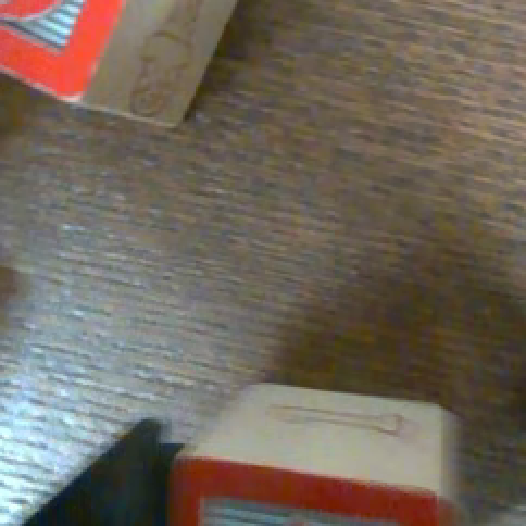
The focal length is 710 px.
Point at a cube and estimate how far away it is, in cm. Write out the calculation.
Pixel: (314, 483)
Edges: (173, 488), (453, 496)
Size in the image = sqrt((453 - 173)^2 + (496 - 488)^2) = 280 px
Real size: about 3.0 cm
Depth = focal length * real size / size in the image = 710 * 3.0 / 280 = 7.6 cm
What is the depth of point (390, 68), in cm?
10.4
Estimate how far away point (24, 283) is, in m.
0.11
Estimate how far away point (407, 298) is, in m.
0.10
